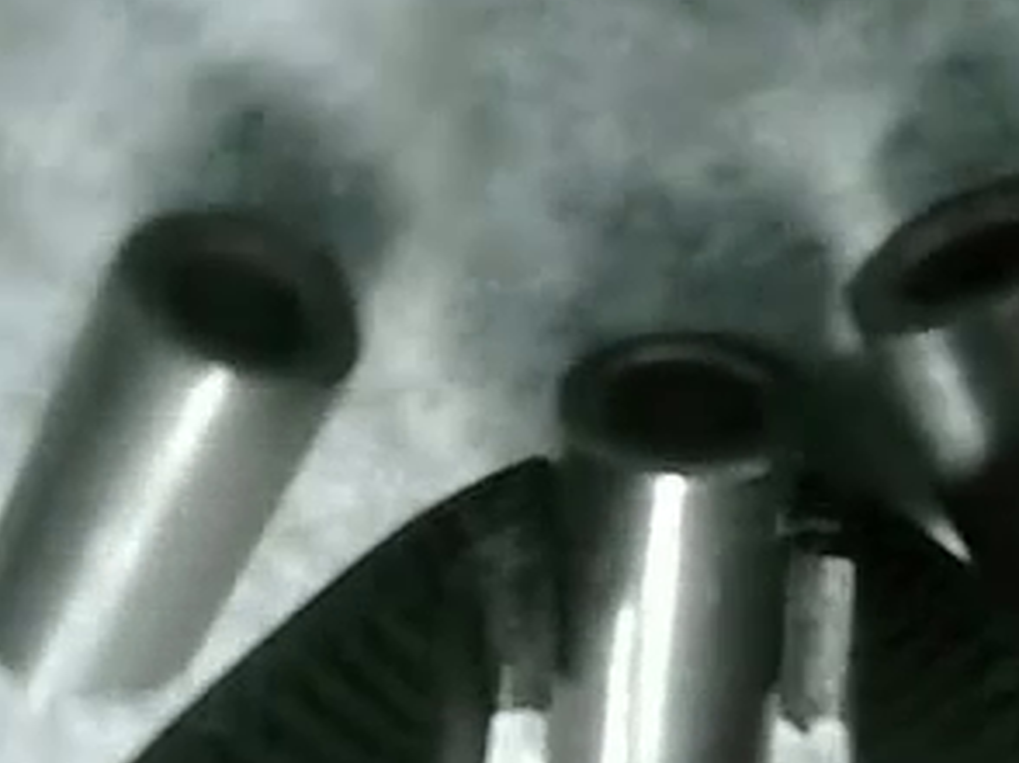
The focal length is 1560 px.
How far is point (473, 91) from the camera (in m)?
0.105
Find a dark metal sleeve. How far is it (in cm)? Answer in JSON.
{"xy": [216, 345], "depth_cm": 10.3}
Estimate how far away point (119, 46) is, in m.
0.106
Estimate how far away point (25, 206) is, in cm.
11.1
